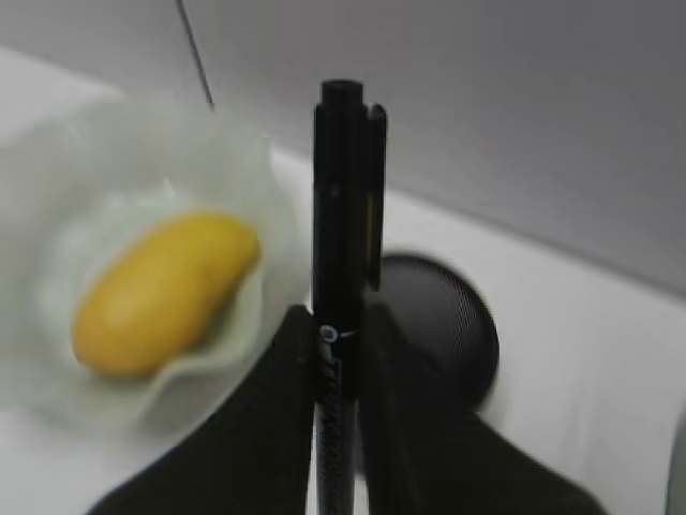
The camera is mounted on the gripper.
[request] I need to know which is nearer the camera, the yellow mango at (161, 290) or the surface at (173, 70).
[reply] Pretty sure it's the yellow mango at (161, 290).
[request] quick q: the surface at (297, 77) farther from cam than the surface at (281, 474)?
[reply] Yes
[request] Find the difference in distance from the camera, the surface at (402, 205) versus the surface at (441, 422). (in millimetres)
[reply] About 310 millimeters.
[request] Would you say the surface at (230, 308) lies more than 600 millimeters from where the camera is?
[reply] No
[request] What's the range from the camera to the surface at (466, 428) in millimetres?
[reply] 73 millimeters from the camera.
